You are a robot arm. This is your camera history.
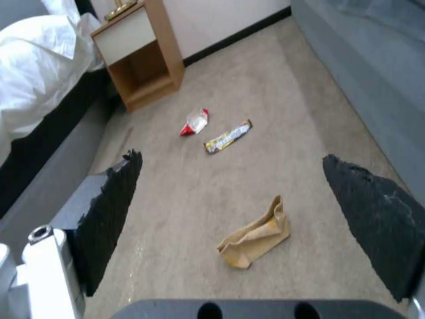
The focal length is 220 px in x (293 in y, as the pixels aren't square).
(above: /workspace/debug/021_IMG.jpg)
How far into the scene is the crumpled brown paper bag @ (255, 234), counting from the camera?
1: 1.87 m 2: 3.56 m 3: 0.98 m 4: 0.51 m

4

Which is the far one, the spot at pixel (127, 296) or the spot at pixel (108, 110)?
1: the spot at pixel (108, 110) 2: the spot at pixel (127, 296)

1

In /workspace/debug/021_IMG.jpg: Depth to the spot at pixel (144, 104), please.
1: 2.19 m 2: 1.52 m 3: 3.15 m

2

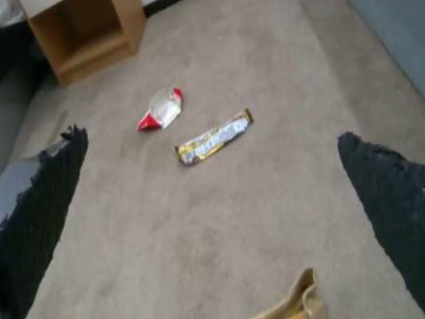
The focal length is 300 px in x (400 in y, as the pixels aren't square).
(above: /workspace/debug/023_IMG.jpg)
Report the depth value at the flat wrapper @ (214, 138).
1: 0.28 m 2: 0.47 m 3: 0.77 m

3

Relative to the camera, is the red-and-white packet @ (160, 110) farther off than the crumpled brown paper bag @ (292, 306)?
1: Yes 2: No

1

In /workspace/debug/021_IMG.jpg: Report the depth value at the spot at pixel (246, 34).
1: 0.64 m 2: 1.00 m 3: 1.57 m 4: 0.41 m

3

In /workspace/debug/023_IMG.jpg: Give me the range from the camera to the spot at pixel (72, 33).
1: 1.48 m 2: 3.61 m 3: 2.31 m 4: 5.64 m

1

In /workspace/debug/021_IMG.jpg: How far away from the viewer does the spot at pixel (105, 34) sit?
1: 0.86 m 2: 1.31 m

2

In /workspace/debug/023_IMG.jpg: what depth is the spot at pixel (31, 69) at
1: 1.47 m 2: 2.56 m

1

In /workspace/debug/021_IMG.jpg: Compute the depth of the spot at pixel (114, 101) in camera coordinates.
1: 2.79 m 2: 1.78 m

2

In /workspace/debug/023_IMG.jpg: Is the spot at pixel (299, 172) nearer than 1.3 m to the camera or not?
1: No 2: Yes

2

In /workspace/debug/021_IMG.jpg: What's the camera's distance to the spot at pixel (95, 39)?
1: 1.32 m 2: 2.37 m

1

